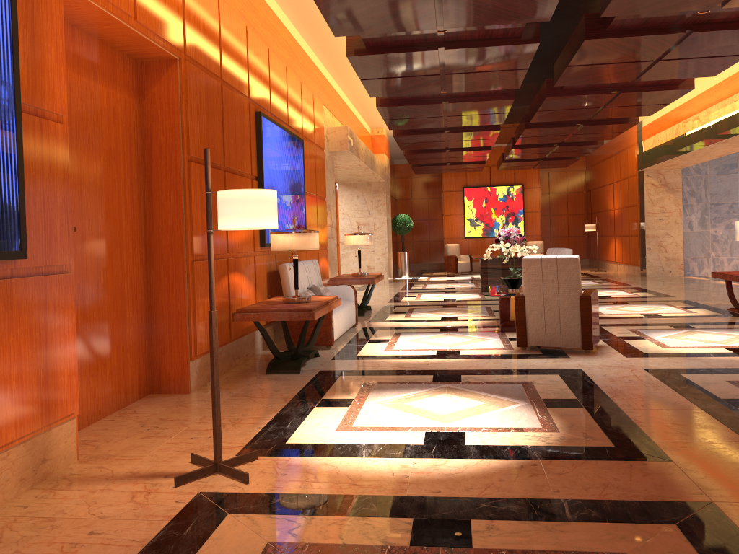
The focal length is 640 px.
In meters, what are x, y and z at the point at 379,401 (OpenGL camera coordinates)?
(0.08, -1.09, -4.62)

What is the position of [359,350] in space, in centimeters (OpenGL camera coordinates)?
(-11, -105, -681)

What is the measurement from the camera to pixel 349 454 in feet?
11.4

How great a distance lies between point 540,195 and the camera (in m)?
23.4

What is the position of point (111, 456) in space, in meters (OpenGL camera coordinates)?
(-1.44, -1.15, -3.58)

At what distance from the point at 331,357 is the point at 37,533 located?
3928mm

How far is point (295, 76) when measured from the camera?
869 cm

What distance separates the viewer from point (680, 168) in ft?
53.1

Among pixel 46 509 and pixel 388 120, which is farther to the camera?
pixel 388 120

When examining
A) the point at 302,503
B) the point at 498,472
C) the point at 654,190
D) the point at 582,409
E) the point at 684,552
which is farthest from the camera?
the point at 654,190

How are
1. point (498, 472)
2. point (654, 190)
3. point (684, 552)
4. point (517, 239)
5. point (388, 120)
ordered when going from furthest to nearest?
point (654, 190) > point (517, 239) > point (388, 120) > point (498, 472) > point (684, 552)

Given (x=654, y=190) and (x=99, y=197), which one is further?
(x=654, y=190)

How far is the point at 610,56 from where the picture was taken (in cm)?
768

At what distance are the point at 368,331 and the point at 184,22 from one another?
4.46 meters

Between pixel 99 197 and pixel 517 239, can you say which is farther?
pixel 517 239

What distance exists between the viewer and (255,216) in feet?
10.2

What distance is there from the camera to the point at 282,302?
6046 mm

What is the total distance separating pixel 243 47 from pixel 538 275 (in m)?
3.74

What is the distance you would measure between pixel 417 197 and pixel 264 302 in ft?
59.9

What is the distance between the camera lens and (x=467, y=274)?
20.1 m

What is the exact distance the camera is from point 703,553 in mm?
2301

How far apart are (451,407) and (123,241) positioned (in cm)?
267

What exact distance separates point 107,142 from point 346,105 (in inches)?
354
